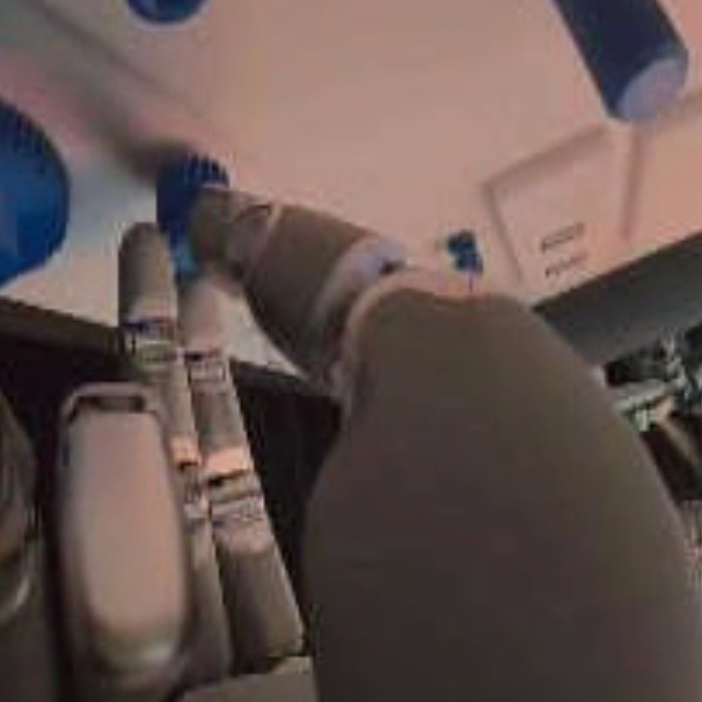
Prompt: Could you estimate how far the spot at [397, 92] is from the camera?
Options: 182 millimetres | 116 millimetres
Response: 116 millimetres

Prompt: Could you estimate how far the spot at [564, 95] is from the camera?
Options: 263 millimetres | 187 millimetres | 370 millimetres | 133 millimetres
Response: 133 millimetres

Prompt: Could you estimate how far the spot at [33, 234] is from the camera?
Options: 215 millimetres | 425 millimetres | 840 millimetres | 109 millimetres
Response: 109 millimetres

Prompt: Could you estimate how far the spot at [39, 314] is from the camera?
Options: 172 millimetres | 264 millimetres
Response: 172 millimetres

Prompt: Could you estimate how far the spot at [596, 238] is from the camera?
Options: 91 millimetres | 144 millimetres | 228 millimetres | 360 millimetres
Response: 228 millimetres

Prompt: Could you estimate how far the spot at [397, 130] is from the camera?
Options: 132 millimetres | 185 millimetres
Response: 132 millimetres

